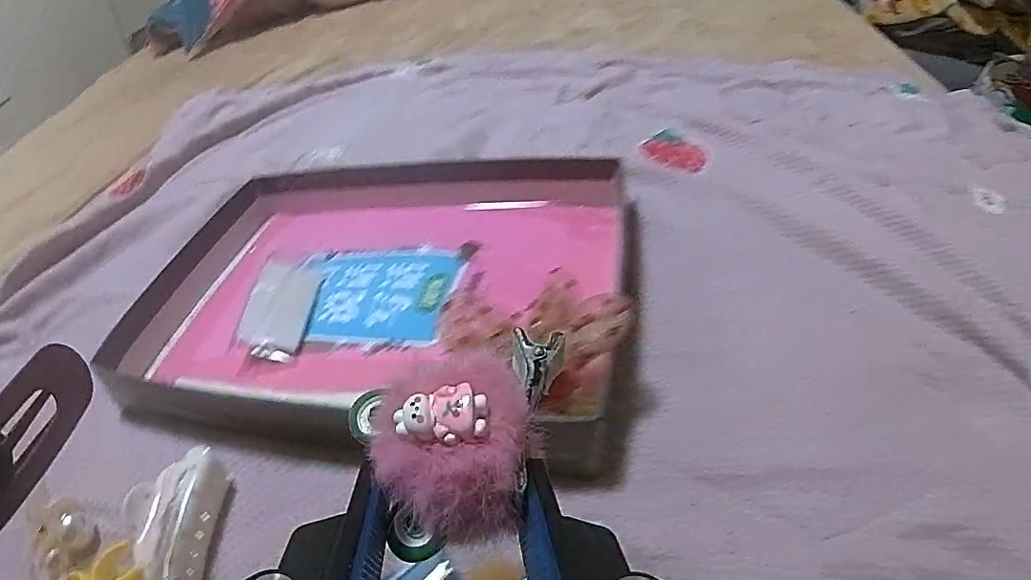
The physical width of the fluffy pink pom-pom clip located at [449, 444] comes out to 1.2 inches.
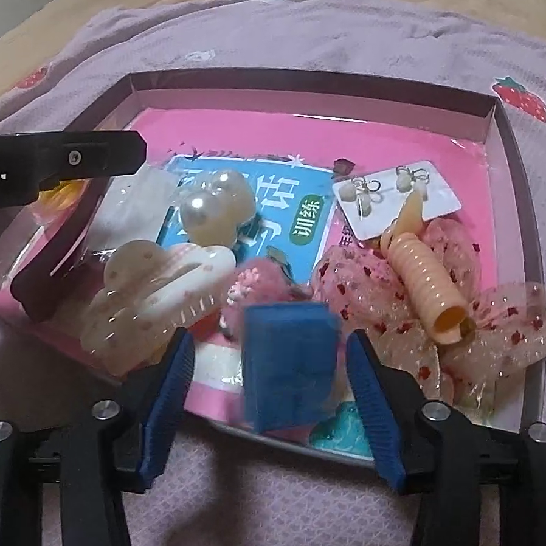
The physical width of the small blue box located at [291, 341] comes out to 1.2 inches.
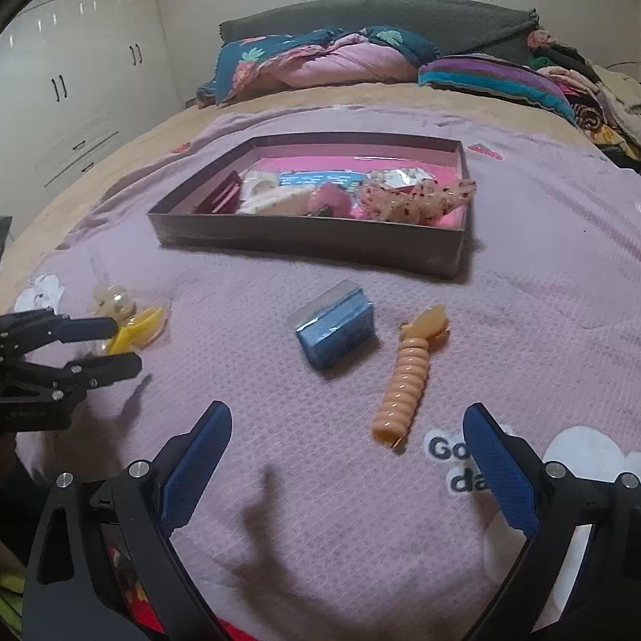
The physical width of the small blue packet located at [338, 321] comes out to 1.7 inches.
